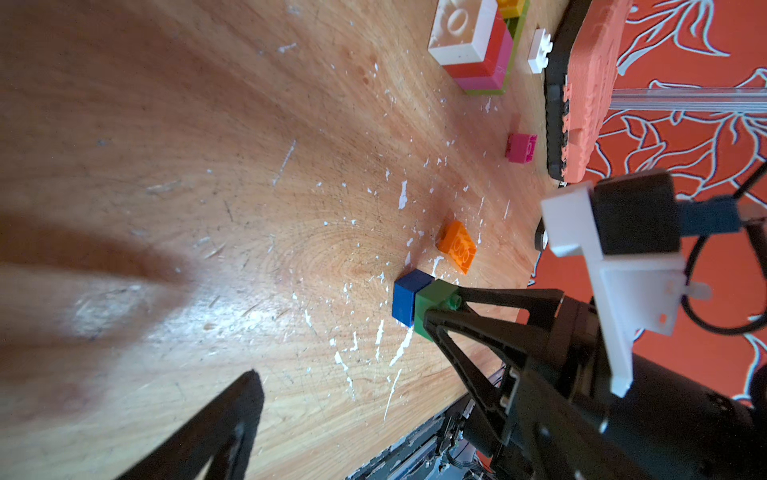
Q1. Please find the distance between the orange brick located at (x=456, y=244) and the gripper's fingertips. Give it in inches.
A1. I'd put it at 7.1 inches.

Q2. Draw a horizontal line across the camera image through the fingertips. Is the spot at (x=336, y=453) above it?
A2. No.

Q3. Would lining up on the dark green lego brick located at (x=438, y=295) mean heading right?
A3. Yes

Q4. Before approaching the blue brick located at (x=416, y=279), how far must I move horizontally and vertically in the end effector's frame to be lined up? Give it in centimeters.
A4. In gripper coordinates, pointing the fingers straight at the blue brick located at (x=416, y=279) calls for a shift of 2.4 centimeters to the right and 4.4 centimeters down.

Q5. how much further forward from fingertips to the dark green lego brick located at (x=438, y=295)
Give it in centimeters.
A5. 10.1 centimeters ahead.

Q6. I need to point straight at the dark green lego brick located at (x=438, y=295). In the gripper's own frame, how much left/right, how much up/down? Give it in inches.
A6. Move the gripper 1.5 inches to the right and 1.8 inches down.

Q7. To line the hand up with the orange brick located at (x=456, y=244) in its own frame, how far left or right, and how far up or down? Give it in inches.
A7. In the gripper frame, pointing the fingers straight at the orange brick located at (x=456, y=244) calls for a shift of 2.6 inches to the right and 1.5 inches down.

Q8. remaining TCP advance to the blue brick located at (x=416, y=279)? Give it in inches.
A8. 4.7 inches.

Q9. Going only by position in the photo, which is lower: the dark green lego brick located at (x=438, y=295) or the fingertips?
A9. In the photo, the fingertips appear lower than the dark green lego brick located at (x=438, y=295).

